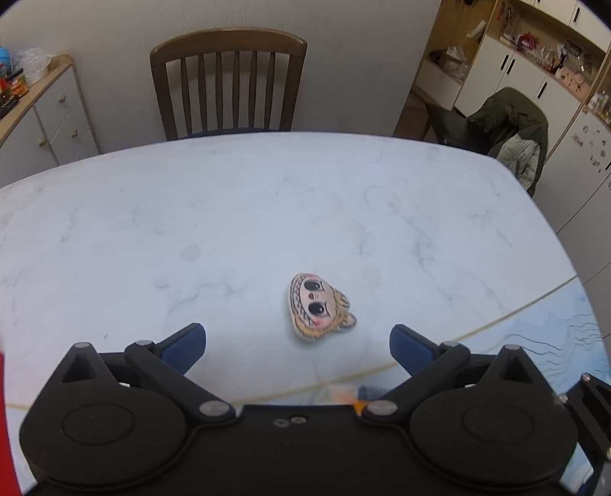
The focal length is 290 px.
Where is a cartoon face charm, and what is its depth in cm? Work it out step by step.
Position in the image: (317, 307)
Edge pixels: (310, 273), (328, 333)
Size in pixels = sqrt((328 - 310)^2 + (333 - 273)^2) = 63 px
Physical size ≈ 4.7 cm
Depth = focal length * physical size / size in pixels = 290 * 4.7 / 63 = 21.6 cm
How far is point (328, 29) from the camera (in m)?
0.726
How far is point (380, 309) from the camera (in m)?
0.242
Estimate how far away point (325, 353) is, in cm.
21.5
